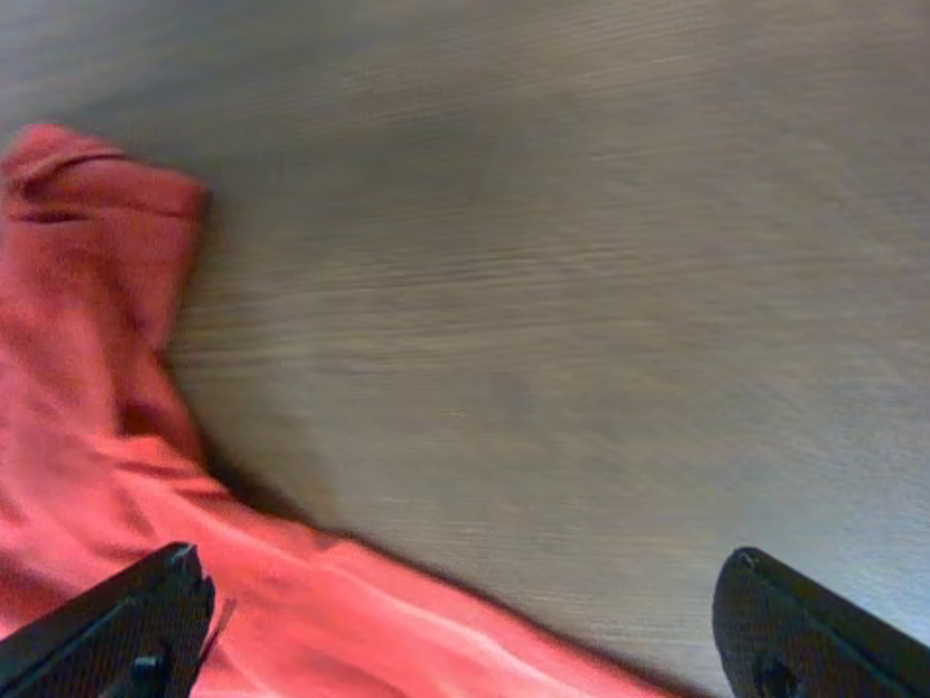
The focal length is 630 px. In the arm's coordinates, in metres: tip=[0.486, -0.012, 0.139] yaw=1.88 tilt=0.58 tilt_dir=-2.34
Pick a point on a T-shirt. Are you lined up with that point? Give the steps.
T-shirt: pixel (30, 477)
Spot straight below the gripper: (580, 469)
Gap right in the image ≈ -0.249 m
Gap up in the image ≈ -0.012 m
Image right, in the arm's axes = (cos(yaw), sin(yaw)) = (cos(1.88), sin(1.88)) = (-0.304, 0.953)
Image up, in the arm's axes = (-sin(yaw), cos(yaw)) = (-0.953, -0.304)
Move = gap right × image right + gap up × image up = -0.249 × (-0.304, 0.953) + (-0.012) × (-0.953, -0.304) = (0.087, -0.234) m
New position = tip + move = (0.486, -0.012) + (0.087, -0.234) = (0.573, -0.246) m
Distance to move = √(0.087² + (-0.234)²) = 0.250 m
Lined up (within 0.02 m)? 0.250 ≥ 0.02, so no
